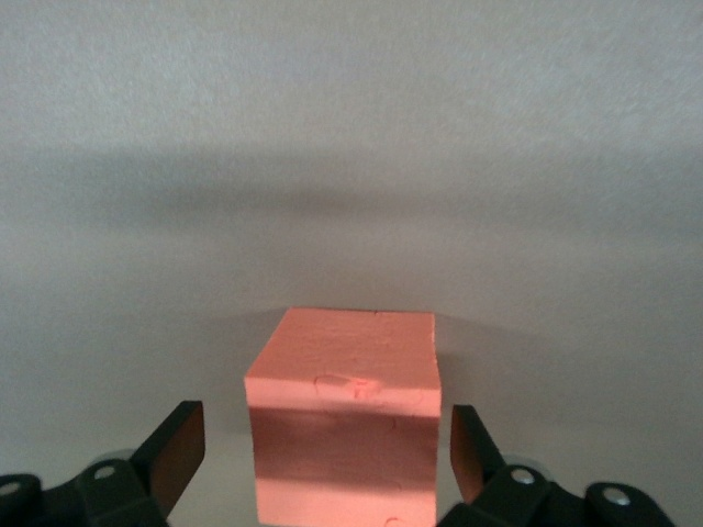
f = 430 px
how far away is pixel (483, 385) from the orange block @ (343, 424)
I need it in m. About 0.081 meters
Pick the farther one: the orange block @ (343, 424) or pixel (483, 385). Pixel (483, 385)
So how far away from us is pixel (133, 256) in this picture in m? About 0.184 meters
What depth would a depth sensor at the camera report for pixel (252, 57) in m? About 0.154 meters
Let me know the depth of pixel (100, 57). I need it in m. About 0.160 meters
